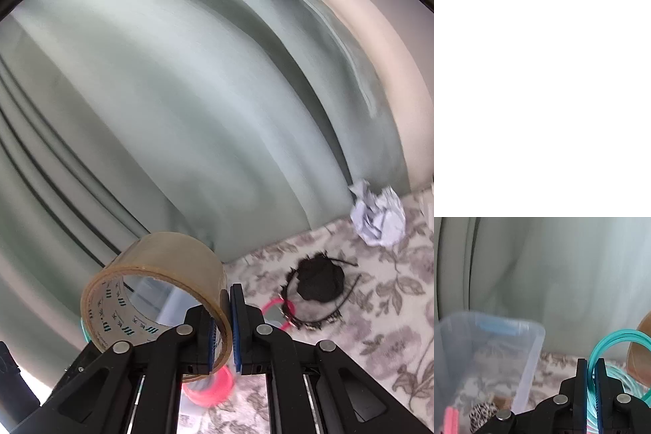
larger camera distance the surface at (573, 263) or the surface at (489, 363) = The surface at (489, 363)
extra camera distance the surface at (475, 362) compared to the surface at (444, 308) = 81 mm
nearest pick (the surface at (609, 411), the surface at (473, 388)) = The surface at (609, 411)
